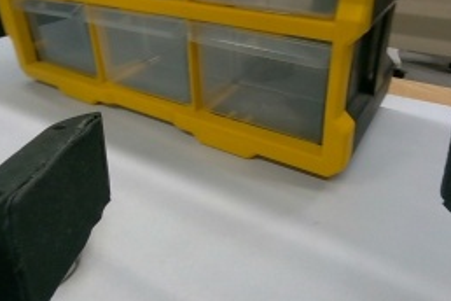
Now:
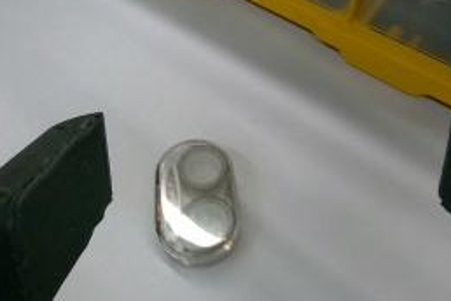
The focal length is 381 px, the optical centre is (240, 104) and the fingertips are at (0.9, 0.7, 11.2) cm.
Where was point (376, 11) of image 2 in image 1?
[219, 102]
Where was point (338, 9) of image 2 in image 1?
[188, 103]
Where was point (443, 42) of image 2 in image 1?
[267, 117]
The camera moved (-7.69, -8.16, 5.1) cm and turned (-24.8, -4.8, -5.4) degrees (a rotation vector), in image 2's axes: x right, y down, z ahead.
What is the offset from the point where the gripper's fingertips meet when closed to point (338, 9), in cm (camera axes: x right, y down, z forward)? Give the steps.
In image 1: (188, 103)
Lens distortion: small
Without the rotation = (188, 103) rotated by (24.8, 4.8, 5.4) degrees = (226, -76)
Parallax in x = 226 - 338 = -112 px
Pixels from centre = 226 - 240 = -14 px
Depth = (focal length * move right - pixels from centre * move ahead) / parallax = (381 * (-7.69) - (-14) * 5.1) / (-112) = (-2929.89 - (-71.4)) / (-112) = -2858.49 / (-112) = 25.5 cm
Right of the camera = (x - centre x) * depth / focal length = (338 - 240) * 25.5 / 381 = 6.6 cm
Down from the camera = (y - centre y) * depth / focal length = (9 - 104) * 25.5 / 381 = -6.4 cm
Offset = (right, down, depth) - fingertips = (6.6, -6.4, 25.5) - (0.9, 0.7, 11.2) = (5.7, -7.1, 14.3) cm
Between the fingers? no
